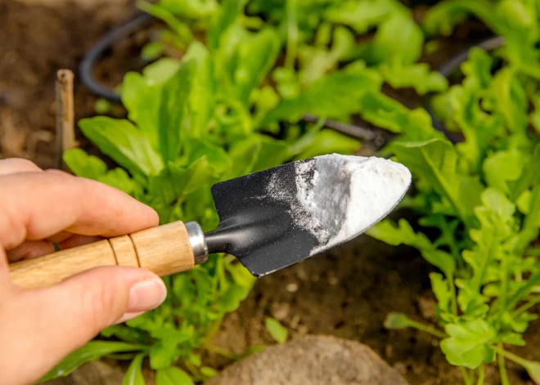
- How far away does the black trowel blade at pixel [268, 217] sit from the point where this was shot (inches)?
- Around 12.5 in.
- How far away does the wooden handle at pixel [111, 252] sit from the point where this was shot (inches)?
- Around 11.4 in.
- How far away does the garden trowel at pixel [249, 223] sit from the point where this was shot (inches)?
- Around 12.4 in.
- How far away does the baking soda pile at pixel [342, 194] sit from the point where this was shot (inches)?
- Around 12.0 in.
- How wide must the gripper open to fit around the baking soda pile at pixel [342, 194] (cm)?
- I'd estimate 3.3 cm.
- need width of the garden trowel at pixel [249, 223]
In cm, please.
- Roughly 3.8 cm.
